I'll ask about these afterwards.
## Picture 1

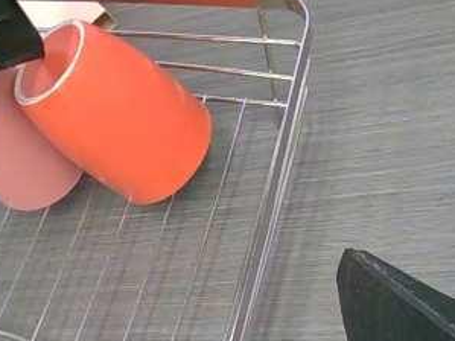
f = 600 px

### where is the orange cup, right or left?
left

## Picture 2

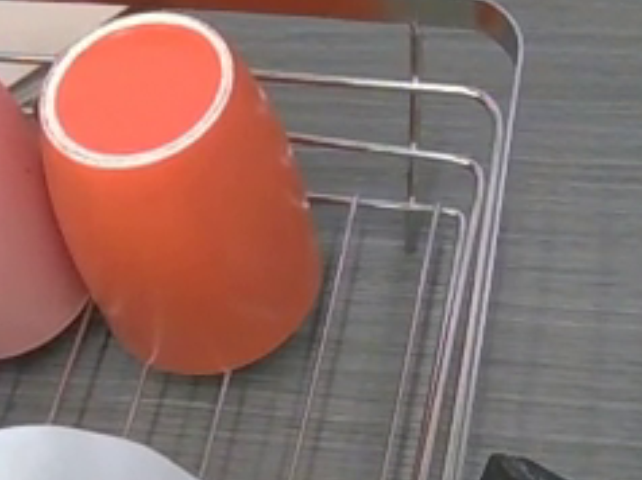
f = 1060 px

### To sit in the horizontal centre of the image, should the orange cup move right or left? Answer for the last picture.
right

